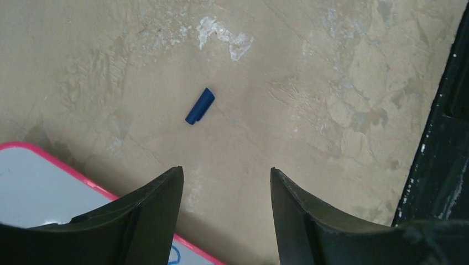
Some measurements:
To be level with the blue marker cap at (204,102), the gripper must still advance 112 millimeters.
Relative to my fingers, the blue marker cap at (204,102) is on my left.
